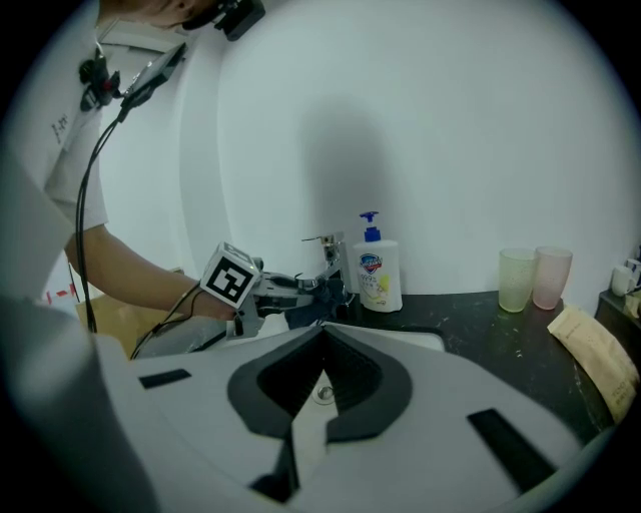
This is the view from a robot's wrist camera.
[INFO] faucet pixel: (329, 250)
